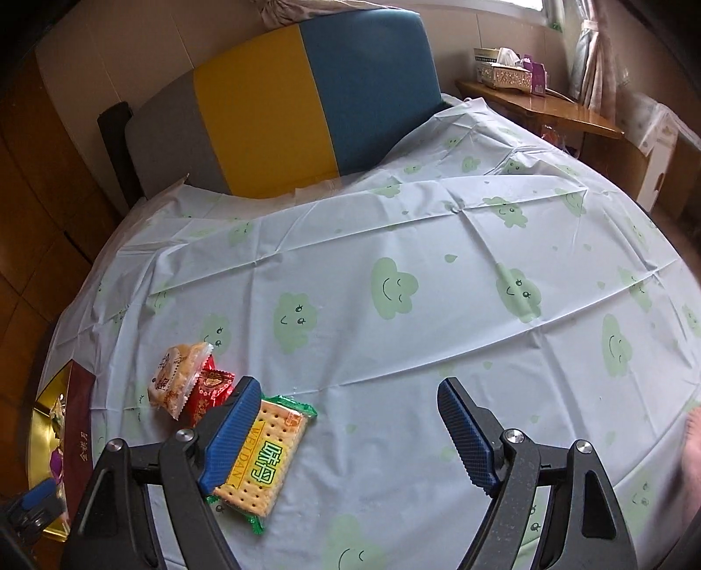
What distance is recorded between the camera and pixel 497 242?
0.26m

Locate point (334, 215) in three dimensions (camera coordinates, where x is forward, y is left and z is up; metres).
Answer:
(0.330, 0.017, 0.116)

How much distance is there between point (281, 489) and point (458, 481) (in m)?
0.13

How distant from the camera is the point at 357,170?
0.78 metres

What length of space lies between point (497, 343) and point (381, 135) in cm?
74.3

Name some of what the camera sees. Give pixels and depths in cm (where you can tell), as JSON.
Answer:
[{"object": "small red pack", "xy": [206, 390], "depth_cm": 19.0}, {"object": "cloud-print tablecloth", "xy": [394, 228], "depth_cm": 29.5}, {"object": "pale biscuit pack", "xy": [175, 376], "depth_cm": 19.4}, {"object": "tissue box", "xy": [508, 73]}, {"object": "wooden side table", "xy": [547, 100]}]

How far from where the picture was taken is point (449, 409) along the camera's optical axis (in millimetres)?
99

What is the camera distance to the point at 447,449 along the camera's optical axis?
161 mm

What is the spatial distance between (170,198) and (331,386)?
761mm

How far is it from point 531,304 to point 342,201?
265 millimetres

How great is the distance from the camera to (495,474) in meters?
0.06

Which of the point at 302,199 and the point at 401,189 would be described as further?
the point at 302,199

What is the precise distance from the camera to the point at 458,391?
0.321 feet

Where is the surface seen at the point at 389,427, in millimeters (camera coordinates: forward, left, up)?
(180, -29, -87)

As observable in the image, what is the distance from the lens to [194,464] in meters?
0.06

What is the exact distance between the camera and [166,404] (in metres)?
0.18

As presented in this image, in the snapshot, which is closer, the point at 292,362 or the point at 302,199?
the point at 292,362

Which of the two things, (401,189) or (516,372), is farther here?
(401,189)
